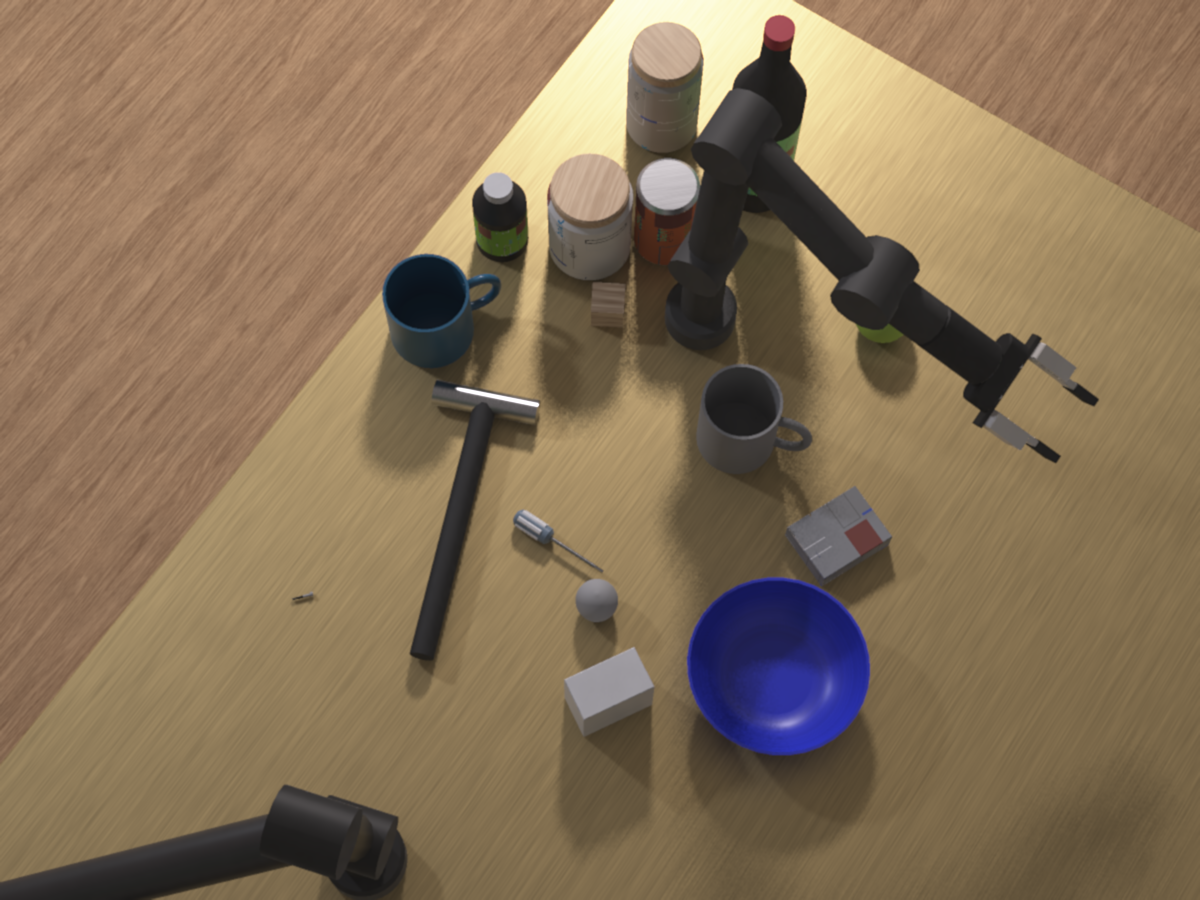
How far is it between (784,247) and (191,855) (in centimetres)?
93.4

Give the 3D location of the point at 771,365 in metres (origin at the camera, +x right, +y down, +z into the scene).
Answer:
(0.181, -0.089, 2.099)

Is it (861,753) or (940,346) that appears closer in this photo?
(940,346)

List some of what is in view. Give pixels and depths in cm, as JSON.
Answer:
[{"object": "jar", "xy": [664, 87], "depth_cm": 206.7}, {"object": "bottle", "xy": [500, 218], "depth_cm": 206.0}]

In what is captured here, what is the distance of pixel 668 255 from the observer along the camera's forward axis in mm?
2116

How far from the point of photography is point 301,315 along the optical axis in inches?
111.47

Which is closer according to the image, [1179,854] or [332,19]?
[1179,854]

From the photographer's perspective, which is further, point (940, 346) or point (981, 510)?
point (981, 510)

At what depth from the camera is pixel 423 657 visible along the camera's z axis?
1.969 meters

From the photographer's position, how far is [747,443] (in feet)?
6.481

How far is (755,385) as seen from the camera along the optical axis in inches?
79.79

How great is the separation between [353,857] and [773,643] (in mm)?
496

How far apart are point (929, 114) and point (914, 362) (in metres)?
0.304

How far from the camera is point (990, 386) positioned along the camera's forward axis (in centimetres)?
181.9

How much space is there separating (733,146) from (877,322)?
203 mm

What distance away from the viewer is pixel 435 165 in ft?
9.586

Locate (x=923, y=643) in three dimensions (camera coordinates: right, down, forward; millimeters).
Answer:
(324, 194, 1990)

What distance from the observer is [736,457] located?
2011 mm
